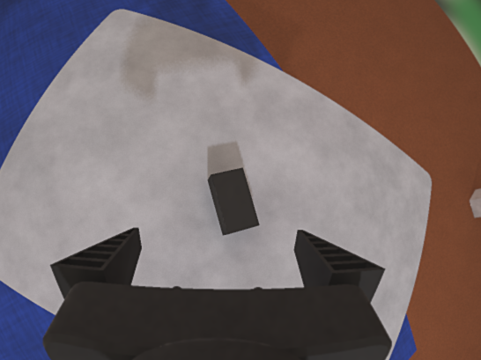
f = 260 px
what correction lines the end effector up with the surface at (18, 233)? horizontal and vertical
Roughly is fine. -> 234 mm left, then 38 mm down
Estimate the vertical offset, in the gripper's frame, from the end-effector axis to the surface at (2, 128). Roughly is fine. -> 81 mm up
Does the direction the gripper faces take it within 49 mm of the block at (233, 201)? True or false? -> True
